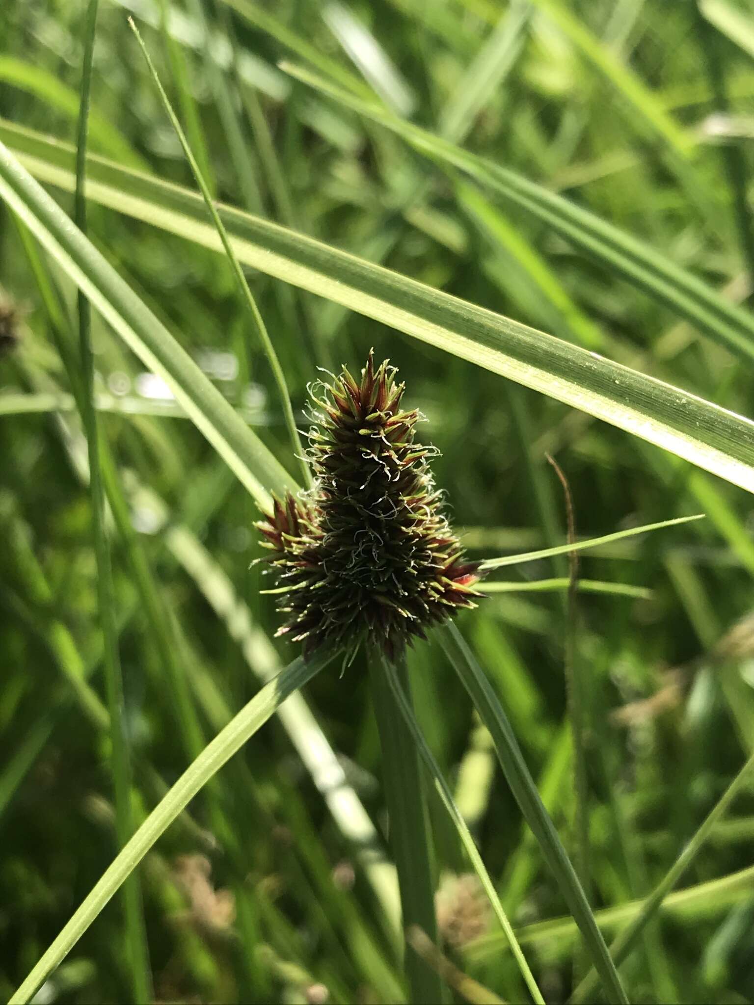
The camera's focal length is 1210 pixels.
> Estimate how far from the lens the green grass blade at x=101, y=584 is. I need it in centimeters. Roughly is fine. Use a full sentence.
Seen from the camera, the green grass blade at x=101, y=584 lies at a depth of 8 centimetres.
> Along the viewing direction, how far away is the point at x=426, y=544? I need it in centimeters. Roughly is fine. Use a full sentence.
The camera is separated from the point at x=426, y=544 by 7 centimetres.
> What's the camera depth reading for the point at x=663, y=420? I need it in centimeters. Roughly is fine. Use a full sentence.
The point at x=663, y=420 sits 7 centimetres from the camera.
> How far from the camera would you say the point at x=711, y=417 is? I need it in centimeters. Roughly is fine. Use a full sentence.
The camera's distance to the point at x=711, y=417 comes out to 7 centimetres.
> How far from the camera would you say the point at x=338, y=542 is? I need it in centimeters. Roughly is fine. Use a full sentence.
The camera's distance to the point at x=338, y=542 comes out to 7 centimetres.
